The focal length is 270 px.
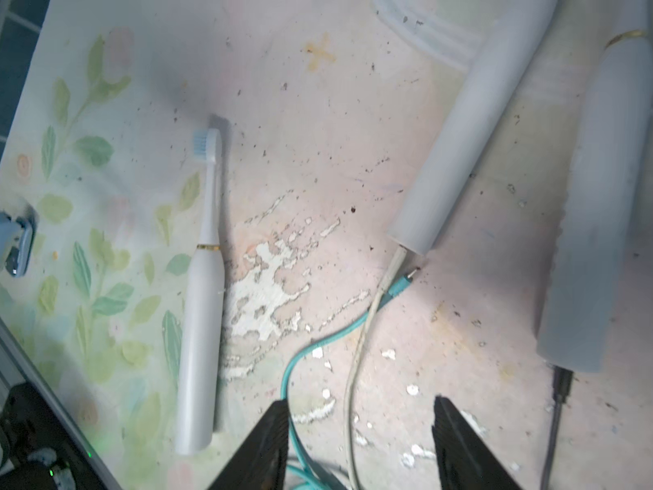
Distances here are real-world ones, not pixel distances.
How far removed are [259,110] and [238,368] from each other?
17.4 cm

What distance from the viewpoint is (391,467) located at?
160 mm

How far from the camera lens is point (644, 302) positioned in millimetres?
113

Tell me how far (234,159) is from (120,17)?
176 mm

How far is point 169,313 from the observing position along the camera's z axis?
0.236 metres

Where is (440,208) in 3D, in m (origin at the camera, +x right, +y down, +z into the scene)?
(0.062, -0.018, 0.144)

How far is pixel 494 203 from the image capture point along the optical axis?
141 millimetres

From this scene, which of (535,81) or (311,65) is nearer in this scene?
(535,81)

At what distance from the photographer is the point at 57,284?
297mm

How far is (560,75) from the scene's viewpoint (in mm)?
130

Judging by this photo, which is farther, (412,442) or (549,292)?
(412,442)

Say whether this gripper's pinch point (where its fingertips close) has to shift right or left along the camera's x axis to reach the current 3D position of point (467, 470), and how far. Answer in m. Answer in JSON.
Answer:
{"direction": "right", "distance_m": 0.023}

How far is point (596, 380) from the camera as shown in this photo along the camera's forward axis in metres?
0.120

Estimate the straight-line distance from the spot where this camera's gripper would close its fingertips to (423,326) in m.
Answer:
0.078

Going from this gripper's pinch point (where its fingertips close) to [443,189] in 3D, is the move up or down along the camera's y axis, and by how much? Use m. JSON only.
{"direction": "up", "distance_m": 0.081}

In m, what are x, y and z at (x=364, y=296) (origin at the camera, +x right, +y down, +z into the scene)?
(0.025, 0.030, 0.170)

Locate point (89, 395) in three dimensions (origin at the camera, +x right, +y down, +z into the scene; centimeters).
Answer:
(-21.7, 13.1, 27.5)

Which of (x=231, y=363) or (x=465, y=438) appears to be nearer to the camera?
(x=465, y=438)

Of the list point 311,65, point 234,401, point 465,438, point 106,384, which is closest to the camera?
point 465,438

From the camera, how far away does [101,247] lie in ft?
0.890

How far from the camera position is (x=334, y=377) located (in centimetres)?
17.6

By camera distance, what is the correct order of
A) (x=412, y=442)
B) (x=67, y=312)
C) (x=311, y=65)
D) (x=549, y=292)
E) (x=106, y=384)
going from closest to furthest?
1. (x=549, y=292)
2. (x=412, y=442)
3. (x=311, y=65)
4. (x=106, y=384)
5. (x=67, y=312)

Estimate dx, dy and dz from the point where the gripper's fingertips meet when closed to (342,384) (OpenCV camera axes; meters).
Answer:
(0.001, 0.030, 0.081)

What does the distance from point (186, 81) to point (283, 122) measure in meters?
0.098

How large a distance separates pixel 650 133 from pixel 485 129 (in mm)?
72

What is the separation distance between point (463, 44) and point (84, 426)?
421 millimetres

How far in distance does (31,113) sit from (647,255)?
50.7 centimetres
